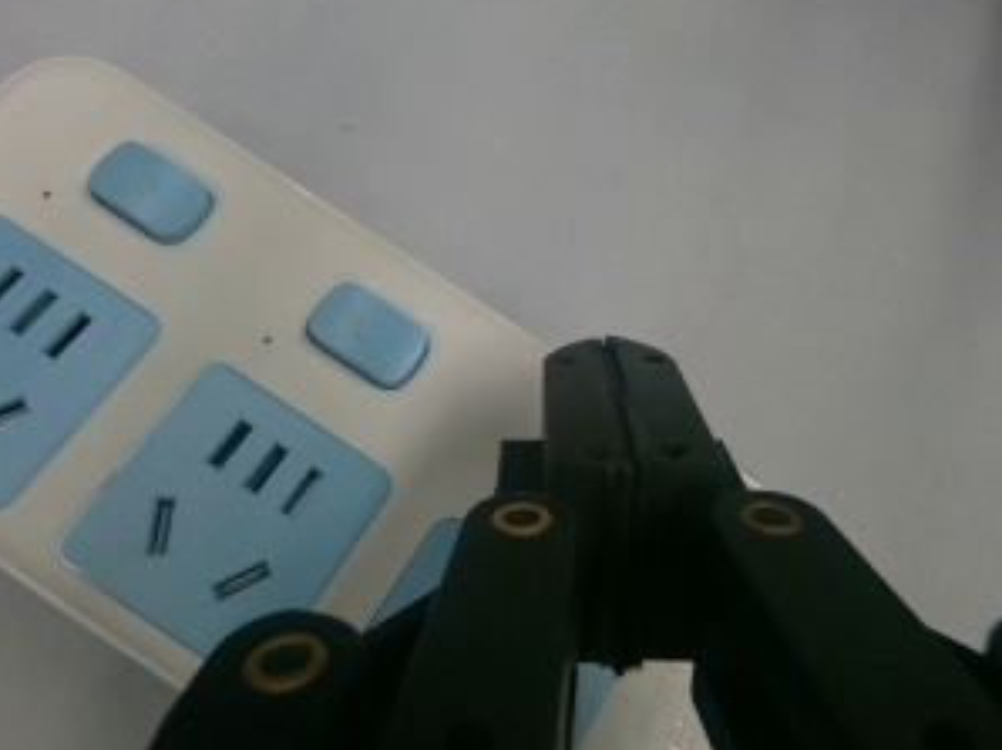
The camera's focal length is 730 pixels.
how long the blue switch @ x=146, y=190 in real life
Answer in cm. Number only. 1.9
Measure the width of the blue switch @ x=146, y=190 from the image. Answer in cm. Number only. 1.2
Depth to the blue switch @ x=146, y=190, please. Answer in cm. Number only. 11.7
